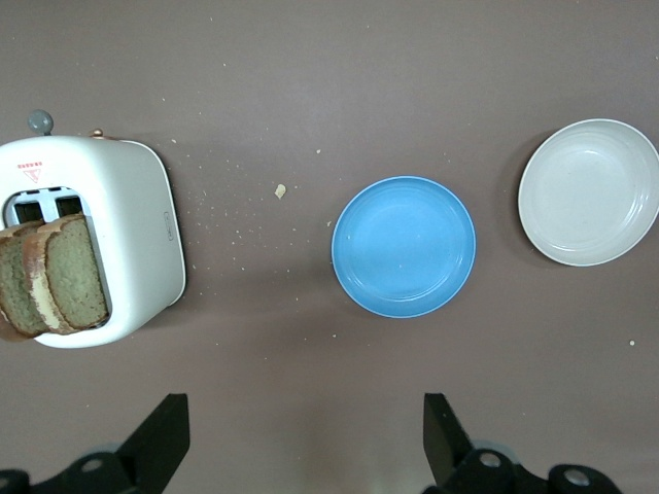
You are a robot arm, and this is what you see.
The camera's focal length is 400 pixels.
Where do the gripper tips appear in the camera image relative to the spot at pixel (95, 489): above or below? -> The gripper tips appear above the spot at pixel (95, 489) in the camera image.
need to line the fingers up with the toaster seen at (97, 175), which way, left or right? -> The toaster seen at (97, 175)? left.
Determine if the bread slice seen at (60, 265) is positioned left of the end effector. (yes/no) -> Yes
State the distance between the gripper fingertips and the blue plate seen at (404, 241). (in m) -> Close to 0.422 meters.
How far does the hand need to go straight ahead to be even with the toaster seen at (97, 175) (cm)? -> Still 24.2 centimeters.
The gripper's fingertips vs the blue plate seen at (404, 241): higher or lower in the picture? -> The gripper's fingertips are lower in the picture.
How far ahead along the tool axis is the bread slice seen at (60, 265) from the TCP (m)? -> Looks like 0.200 meters.
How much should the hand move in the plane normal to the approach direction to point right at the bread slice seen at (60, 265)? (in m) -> You'd move 0.239 meters to the left and 0.032 meters up.
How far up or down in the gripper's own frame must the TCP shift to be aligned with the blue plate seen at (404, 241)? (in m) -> The gripper's vertical error to the blue plate seen at (404, 241), expressed in its own frame, is 0.041 meters up.
